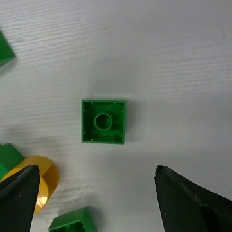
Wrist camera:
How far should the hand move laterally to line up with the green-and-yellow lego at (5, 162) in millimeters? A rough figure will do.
Left: 70 millimeters

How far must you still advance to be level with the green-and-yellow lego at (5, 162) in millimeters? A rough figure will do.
30 millimeters

